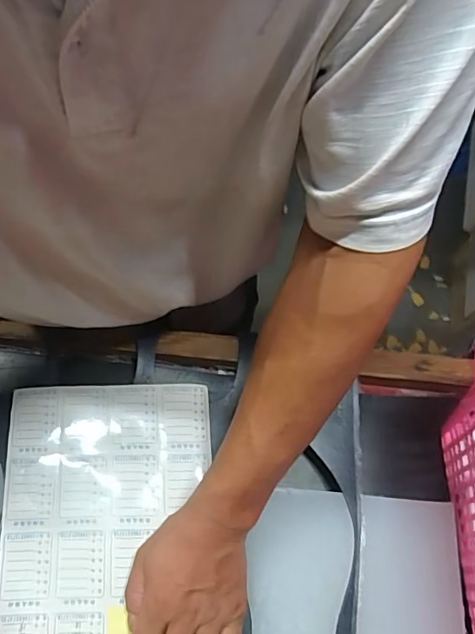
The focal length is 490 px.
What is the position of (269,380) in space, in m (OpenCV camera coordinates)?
(0.021, 0.050, 0.363)

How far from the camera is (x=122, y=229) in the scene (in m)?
0.345

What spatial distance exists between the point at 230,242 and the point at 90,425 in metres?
0.223

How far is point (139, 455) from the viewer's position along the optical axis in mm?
457

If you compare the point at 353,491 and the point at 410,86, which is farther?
the point at 353,491

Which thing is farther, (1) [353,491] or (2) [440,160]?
(1) [353,491]

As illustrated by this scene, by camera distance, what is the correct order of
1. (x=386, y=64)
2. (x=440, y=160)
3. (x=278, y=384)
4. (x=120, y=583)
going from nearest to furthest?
(x=386, y=64)
(x=440, y=160)
(x=278, y=384)
(x=120, y=583)

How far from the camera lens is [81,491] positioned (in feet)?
1.422

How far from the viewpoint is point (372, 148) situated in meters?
0.290

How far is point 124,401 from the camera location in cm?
47.8

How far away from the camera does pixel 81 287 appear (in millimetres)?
378

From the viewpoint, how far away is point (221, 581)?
14.82 inches

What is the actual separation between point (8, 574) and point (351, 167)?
0.424m

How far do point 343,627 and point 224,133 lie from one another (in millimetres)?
404

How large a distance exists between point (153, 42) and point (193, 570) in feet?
1.159

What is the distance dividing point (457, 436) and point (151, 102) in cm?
39.7

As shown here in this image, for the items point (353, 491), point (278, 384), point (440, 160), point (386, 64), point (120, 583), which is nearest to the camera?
point (386, 64)

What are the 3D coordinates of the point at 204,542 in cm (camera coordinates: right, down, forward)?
(-2.8, 18.7, 37.5)

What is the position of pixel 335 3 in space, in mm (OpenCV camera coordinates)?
(40, -134, 250)

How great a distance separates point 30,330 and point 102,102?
1.063 ft

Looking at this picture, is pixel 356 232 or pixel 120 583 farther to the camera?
pixel 120 583

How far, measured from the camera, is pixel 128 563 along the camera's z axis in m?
0.407

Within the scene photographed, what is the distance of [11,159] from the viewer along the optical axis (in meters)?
0.264
